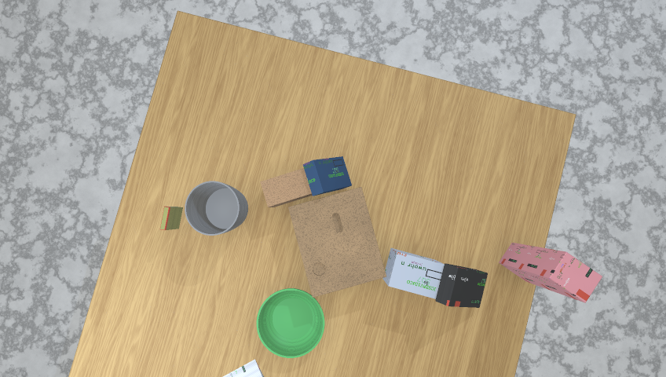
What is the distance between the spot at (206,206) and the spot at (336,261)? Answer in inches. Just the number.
9
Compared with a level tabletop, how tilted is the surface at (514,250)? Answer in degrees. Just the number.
90
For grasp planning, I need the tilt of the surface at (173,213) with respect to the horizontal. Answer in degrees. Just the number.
90
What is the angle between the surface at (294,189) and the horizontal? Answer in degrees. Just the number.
0
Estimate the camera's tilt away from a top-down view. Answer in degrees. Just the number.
3
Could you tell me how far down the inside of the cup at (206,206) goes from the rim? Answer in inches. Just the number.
3
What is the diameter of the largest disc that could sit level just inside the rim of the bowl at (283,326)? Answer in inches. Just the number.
4
